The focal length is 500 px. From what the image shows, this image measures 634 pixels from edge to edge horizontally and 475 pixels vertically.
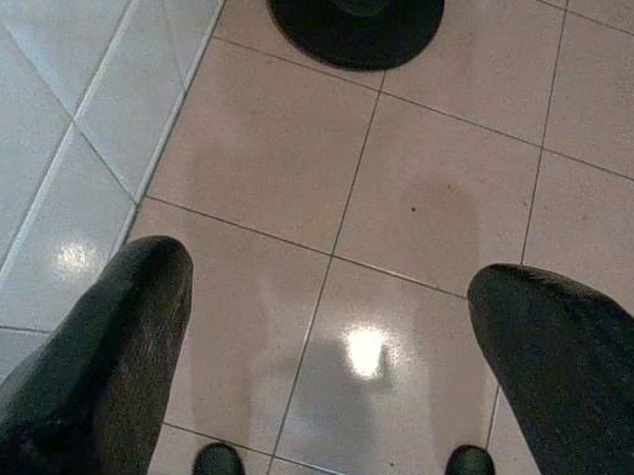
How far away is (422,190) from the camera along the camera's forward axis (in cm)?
73.3

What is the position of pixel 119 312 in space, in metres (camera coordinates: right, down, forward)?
(-0.028, 0.011, 0.069)

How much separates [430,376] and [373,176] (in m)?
0.292

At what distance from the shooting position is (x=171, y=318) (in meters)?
0.082

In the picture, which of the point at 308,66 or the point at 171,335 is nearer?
the point at 171,335

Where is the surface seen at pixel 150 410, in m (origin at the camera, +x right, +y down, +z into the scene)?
(-0.027, 0.028, 0.079)

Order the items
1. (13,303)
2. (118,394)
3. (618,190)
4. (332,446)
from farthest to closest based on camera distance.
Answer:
(618,190), (332,446), (13,303), (118,394)

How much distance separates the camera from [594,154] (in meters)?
0.784

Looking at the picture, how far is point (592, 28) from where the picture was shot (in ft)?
2.727

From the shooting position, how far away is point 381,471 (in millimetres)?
636

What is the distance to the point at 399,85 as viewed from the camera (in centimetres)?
76.4

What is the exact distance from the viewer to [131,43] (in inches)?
18.78

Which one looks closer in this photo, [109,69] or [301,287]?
[109,69]

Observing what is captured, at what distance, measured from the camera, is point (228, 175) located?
699 millimetres

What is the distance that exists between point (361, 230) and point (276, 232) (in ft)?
0.396

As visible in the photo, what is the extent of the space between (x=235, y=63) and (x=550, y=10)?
534mm

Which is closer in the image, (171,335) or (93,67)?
(171,335)

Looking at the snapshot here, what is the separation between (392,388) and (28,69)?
1.789 ft

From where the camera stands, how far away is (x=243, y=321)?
65.8 cm

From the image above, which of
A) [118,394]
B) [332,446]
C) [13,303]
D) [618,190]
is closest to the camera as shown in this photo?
[118,394]

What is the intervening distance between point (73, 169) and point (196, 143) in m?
0.270

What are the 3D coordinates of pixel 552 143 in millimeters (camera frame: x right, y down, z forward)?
(367, -147, 778)

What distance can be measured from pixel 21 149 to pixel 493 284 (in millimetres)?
380
